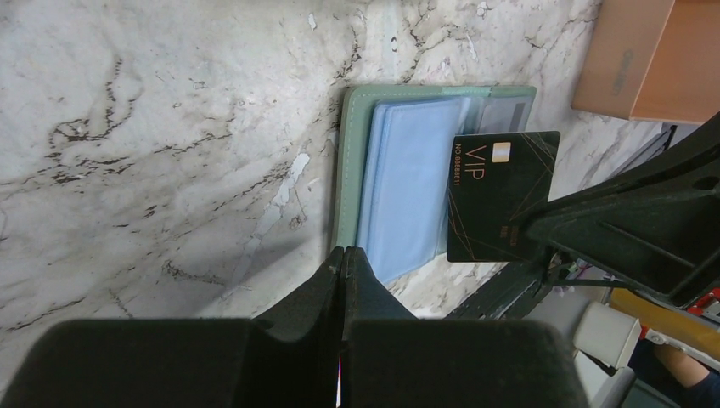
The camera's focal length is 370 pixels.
What would you say the width of the black VIP credit card is? Tell me briefly.
5cm or so.

Give the depth of the black VIP credit card relative to the camera. Answer in a sentence.
The depth is 19cm.

